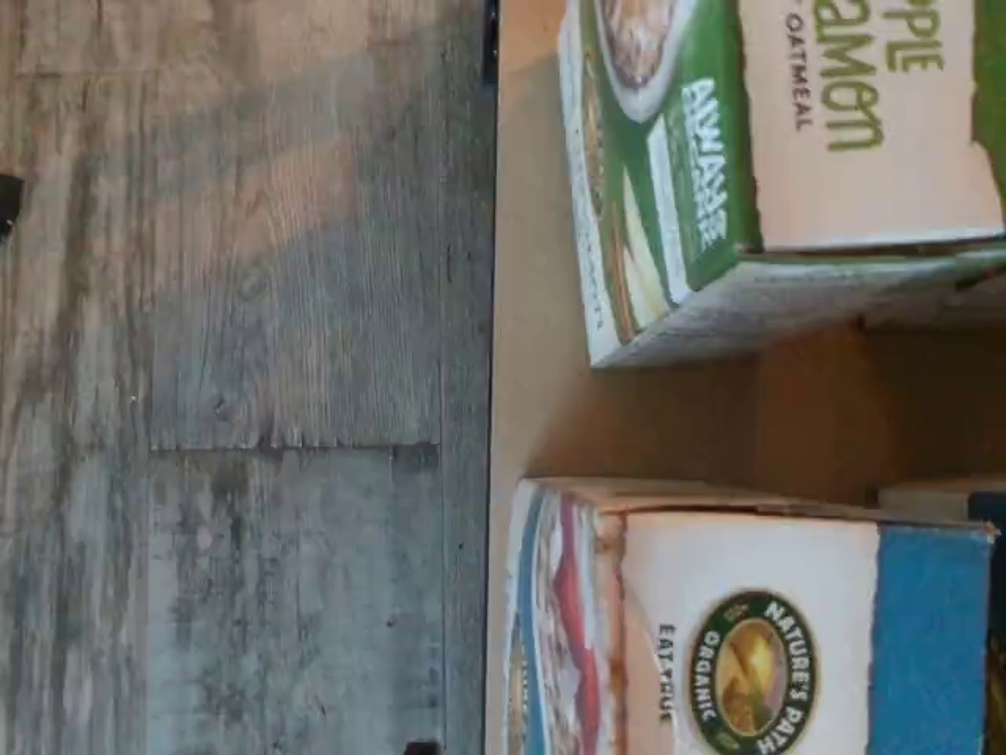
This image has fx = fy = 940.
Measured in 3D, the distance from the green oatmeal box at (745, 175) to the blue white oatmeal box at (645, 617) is 2.9 inches.
